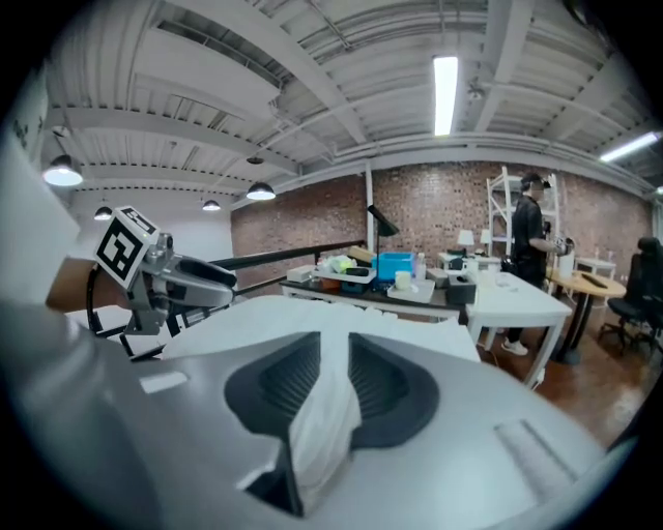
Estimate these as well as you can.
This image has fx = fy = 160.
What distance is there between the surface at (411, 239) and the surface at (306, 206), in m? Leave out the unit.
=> 2.537
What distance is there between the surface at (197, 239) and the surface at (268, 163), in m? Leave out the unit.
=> 4.013
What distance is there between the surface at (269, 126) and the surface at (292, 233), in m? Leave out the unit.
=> 2.534
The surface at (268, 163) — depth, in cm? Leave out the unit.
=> 282.8
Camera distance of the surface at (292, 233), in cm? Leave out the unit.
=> 405.6
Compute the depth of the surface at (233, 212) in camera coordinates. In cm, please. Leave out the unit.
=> 561.1
